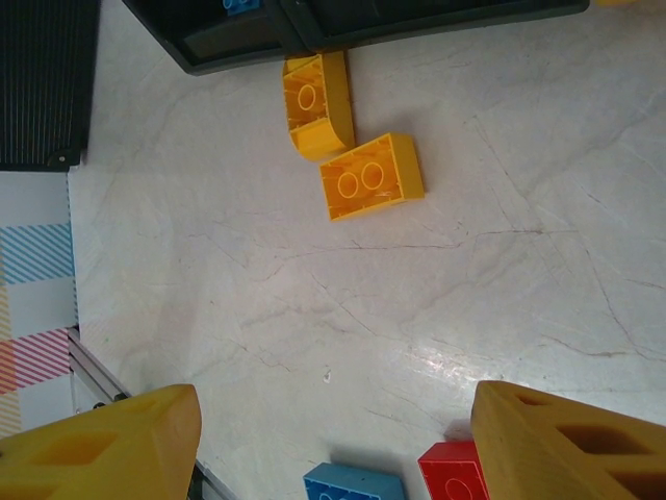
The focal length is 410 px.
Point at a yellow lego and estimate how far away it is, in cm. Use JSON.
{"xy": [319, 122], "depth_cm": 21.4}
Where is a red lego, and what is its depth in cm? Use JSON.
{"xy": [452, 473], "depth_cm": 18.9}
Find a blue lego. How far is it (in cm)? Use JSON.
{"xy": [329, 481], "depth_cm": 24.6}
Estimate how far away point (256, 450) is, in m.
0.336
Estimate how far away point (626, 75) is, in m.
0.144
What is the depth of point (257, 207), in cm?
29.5
